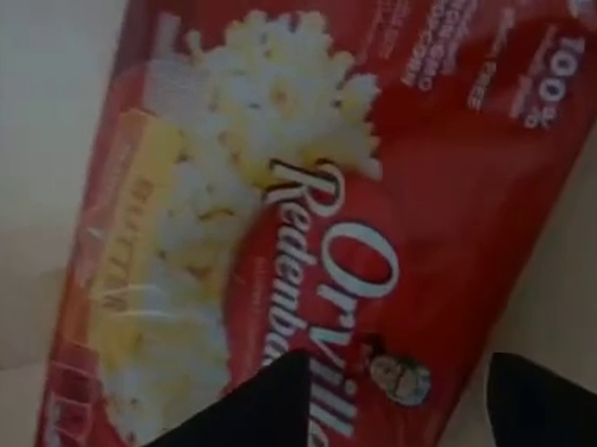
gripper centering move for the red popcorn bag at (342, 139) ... 0.014m left; 0.049m up
